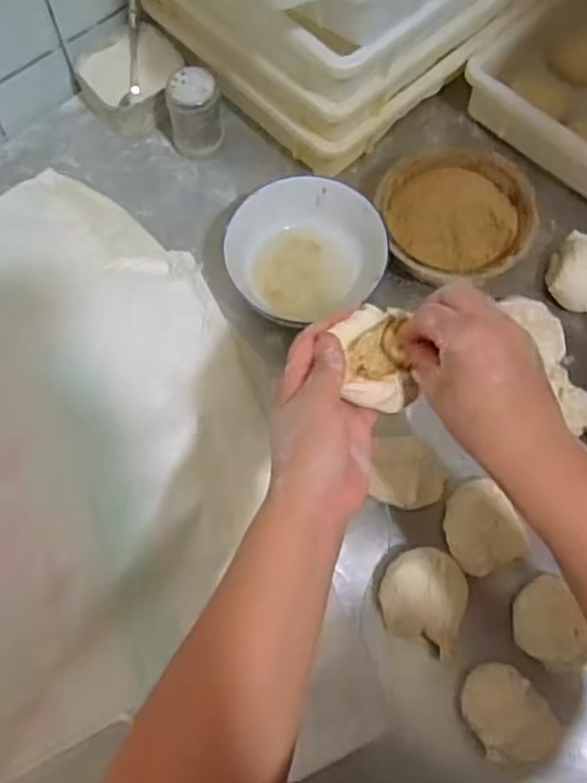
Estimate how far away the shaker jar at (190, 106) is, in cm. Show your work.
Edge pixels: (188, 66), (201, 157)
Real span: about 9.3 cm
Span in pixels = sqrt((201 - 188)^2 + (157 - 66)^2) = 92 px
Focal length: about 690 px
Depth = focal length * real span / span in pixels = 690 * 9.3 / 92 = 69.8 cm
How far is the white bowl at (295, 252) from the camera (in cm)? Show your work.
Edge pixels: (223, 252), (388, 252)
Real span: about 15.4 cm
Span in pixels = 388 - 223 = 165 px
Depth = focal length * real span / span in pixels = 690 * 15.4 / 165 = 64.4 cm
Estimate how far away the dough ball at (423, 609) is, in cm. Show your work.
Edge pixels: (444, 551), (400, 637)
Real span: about 7.5 cm
Span in pixels = sqrt((444 - 400)^2 + (637 - 551)^2) = 97 px
Depth = focal length * real span / span in pixels = 690 * 7.5 / 97 = 53.4 cm
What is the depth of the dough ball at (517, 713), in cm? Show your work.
Edge pixels: (478, 665), (539, 763)
Real span: about 8.2 cm
Span in pixels = sqrt((539 - 478)^2 + (763 - 665)^2) = 115 px
Depth = focal length * real span / span in pixels = 690 * 8.2 / 115 = 49.2 cm
